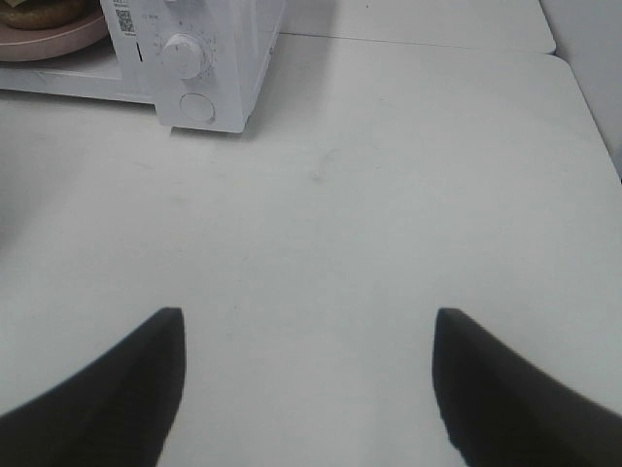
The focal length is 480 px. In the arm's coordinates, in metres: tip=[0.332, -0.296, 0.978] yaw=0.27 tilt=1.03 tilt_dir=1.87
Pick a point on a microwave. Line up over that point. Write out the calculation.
Microwave: at (219, 58)
Where the gripper would land: below the picture
Error right in the picture ≈ -0.086 m
Error up in the picture ≈ 0.349 m
Picture right, in the arm's axes = (cos(yaw), sin(yaw)) = (cos(0.27), sin(0.27)) = (0.964, 0.267)
Picture up, in the arm's axes = (-sin(yaw), cos(yaw)) = (-0.267, 0.964)
Move = error right × picture right + error up × picture up = -0.086 × (0.964, 0.267) + 0.349 × (-0.267, 0.964) = (-0.176, 0.313) m
Goal = tip + move = (0.332, -0.296) + (-0.176, 0.313) = (0.156, 0.017) m
Distance to move = √((-0.176)² + 0.313²) = 0.359 m
Already lined up (within 0.02 m)? 0.359 ≥ 0.02, so no
